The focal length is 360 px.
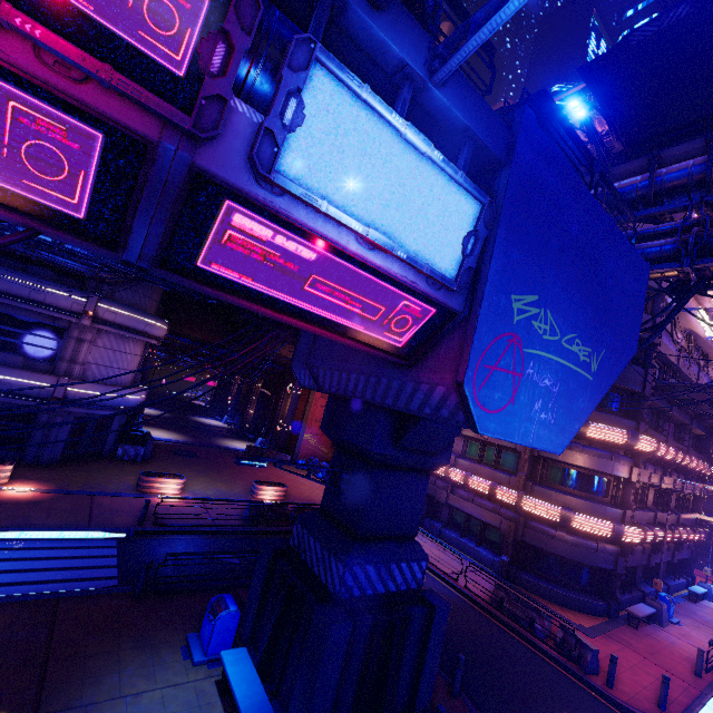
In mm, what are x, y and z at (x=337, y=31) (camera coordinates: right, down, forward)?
(-279, -4644, 5098)

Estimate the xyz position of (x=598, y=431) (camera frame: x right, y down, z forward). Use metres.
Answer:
(12.54, 3.89, 18.45)

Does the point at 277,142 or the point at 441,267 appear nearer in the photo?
the point at 277,142

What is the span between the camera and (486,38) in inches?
189

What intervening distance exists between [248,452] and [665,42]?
3501 cm

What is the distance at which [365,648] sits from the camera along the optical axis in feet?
27.2

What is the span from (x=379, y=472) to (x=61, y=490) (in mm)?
16201

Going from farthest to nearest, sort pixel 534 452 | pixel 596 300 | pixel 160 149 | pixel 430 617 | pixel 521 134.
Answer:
pixel 534 452, pixel 430 617, pixel 596 300, pixel 521 134, pixel 160 149

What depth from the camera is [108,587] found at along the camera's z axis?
10.9 m

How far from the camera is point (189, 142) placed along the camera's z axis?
12.3ft

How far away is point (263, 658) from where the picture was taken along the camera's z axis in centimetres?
876

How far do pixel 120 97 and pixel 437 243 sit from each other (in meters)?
4.14

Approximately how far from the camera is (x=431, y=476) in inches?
1025

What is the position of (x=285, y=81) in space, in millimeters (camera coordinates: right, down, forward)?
(-761, -2953, 3834)

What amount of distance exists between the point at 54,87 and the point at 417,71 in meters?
4.57

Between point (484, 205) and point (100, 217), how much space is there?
5332 mm

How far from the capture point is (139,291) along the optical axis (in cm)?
2162

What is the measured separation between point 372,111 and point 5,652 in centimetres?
1312

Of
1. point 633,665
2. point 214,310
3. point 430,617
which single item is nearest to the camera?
point 430,617

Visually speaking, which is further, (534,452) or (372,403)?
(534,452)

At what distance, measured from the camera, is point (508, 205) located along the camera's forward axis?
656cm

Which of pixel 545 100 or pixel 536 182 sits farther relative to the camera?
pixel 545 100

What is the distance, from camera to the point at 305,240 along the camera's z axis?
15.8ft
